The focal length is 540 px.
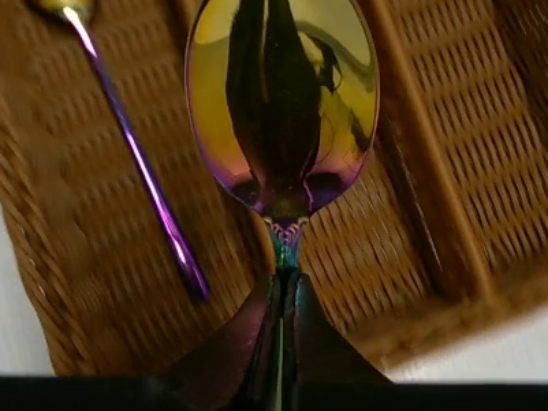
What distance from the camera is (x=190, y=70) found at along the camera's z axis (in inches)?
4.47

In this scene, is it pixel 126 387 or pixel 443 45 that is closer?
pixel 126 387

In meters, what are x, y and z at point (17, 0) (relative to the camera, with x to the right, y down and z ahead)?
(-0.135, -0.108, 0.293)

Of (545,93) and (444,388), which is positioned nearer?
(444,388)

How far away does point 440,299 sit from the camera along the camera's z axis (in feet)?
0.887

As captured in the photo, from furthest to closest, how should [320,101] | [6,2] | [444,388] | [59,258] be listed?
[6,2], [59,258], [320,101], [444,388]

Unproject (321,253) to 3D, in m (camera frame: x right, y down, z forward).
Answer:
(0.026, 0.026, 0.293)

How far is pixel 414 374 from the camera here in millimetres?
297

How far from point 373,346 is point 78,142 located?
0.185m

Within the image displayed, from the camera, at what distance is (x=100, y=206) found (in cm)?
28.8

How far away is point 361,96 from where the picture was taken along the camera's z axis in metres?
0.112

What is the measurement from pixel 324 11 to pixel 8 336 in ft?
0.840

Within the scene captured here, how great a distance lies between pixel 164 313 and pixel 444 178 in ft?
0.519

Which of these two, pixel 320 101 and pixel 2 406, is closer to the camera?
pixel 2 406

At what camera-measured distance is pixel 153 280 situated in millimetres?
286

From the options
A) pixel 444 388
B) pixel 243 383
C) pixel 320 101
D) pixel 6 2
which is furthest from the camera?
pixel 6 2

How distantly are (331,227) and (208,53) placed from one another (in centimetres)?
19.6

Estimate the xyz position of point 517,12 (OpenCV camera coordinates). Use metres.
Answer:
(0.138, -0.109, 0.298)

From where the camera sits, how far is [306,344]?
91mm

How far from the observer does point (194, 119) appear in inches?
4.59

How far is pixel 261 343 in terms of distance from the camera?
93 millimetres

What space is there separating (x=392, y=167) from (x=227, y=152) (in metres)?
0.195

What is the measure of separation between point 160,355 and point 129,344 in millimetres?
17
